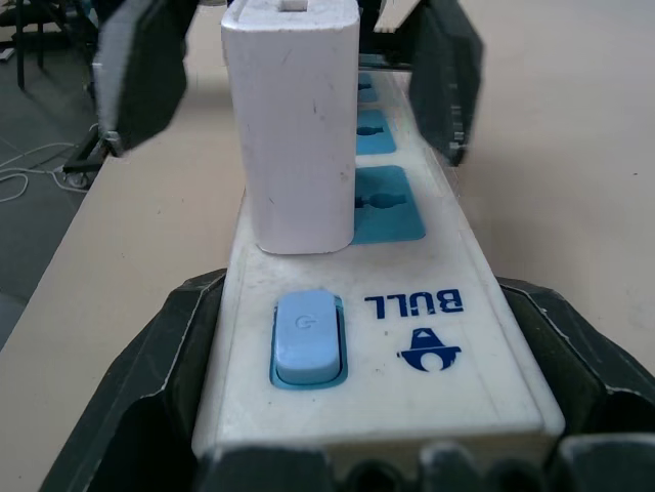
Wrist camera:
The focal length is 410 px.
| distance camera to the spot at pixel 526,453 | 2.4 in |
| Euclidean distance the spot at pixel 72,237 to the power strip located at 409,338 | 6.5 in |
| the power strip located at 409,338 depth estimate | 2.8 in |
